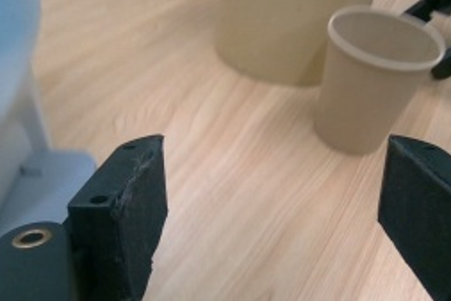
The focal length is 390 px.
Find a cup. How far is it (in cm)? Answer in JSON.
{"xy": [375, 75], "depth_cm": 22.8}
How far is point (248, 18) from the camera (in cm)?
30.1
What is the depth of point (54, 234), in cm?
7.4
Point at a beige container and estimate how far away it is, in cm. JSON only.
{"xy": [289, 9], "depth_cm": 28.5}
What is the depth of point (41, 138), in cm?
21.3
